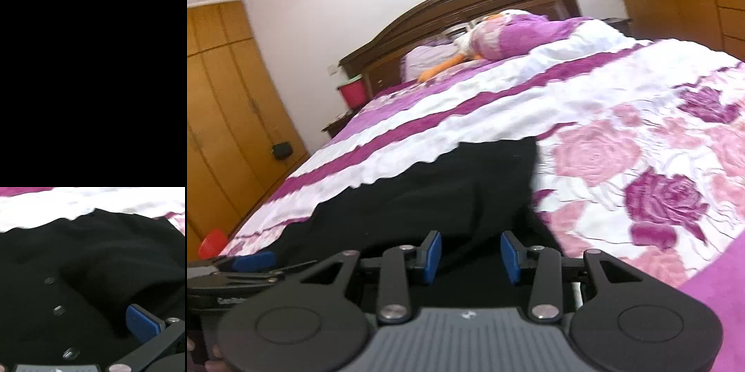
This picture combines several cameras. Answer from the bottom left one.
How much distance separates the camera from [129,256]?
0.828 feet

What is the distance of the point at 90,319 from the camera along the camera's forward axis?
0.22 metres

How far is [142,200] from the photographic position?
437mm

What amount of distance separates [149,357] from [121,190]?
473mm

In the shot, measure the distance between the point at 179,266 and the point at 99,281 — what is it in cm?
12.3

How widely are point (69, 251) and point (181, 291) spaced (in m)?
0.17

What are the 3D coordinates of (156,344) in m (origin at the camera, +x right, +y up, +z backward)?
(0.026, -0.026, -0.080)

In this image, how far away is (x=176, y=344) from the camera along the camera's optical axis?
0.284 ft

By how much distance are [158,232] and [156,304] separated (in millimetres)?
167

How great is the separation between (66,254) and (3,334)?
5.92 inches

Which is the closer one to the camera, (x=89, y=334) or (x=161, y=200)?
(x=89, y=334)

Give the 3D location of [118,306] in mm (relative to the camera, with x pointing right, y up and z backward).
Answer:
(26, -27, -211)

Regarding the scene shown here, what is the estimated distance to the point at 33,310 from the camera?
0.737 feet

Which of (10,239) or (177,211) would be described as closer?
(10,239)

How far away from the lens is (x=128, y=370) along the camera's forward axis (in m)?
0.07

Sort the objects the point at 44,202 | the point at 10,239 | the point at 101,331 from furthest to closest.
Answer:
1. the point at 44,202
2. the point at 10,239
3. the point at 101,331

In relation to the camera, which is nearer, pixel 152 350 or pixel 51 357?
pixel 152 350

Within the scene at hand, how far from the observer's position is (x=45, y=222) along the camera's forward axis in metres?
0.37

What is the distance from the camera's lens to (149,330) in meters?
0.11

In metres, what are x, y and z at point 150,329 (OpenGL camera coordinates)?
(0.031, -0.026, -0.107)

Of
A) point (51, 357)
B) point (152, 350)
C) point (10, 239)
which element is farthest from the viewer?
point (10, 239)

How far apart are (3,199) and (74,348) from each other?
39.0 centimetres

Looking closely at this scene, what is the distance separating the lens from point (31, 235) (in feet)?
1.10
